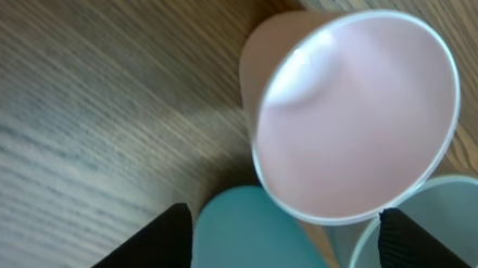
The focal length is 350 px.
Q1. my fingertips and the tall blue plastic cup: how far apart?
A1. 6.8 cm

